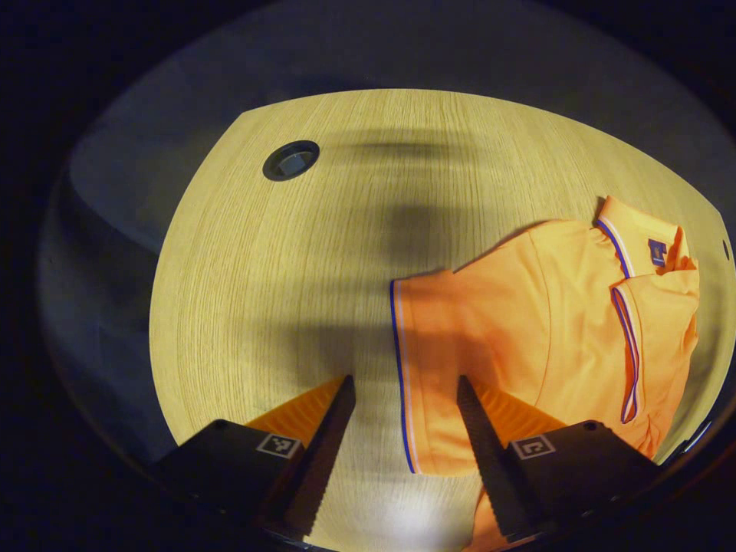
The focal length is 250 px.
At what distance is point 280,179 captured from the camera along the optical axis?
200 mm

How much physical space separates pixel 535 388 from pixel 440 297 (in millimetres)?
99

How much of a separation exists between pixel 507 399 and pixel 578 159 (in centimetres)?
27.4

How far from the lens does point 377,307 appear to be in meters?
0.157

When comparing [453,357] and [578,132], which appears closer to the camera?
[453,357]

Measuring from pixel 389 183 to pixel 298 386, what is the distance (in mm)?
183

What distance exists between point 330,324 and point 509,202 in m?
0.169

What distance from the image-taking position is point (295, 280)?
171 millimetres

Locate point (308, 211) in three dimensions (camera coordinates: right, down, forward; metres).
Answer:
(-0.048, -0.057, 0.184)

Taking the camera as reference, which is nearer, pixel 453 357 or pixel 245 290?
pixel 453 357

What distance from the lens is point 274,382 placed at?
155mm

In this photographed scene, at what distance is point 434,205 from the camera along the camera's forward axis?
0.169m

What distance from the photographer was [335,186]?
187mm

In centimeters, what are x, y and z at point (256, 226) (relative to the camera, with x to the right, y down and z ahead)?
(-9.6, -4.7, 19.0)

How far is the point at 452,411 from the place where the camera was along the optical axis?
127mm

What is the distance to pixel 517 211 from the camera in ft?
0.515

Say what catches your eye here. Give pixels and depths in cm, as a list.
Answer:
- orange shirt [551,322]: 12.9 cm
- blue-and-white trimmed sleeve [436,368]: 13.7 cm
- pale wood-grain tabletop [283,291]: 17.0 cm
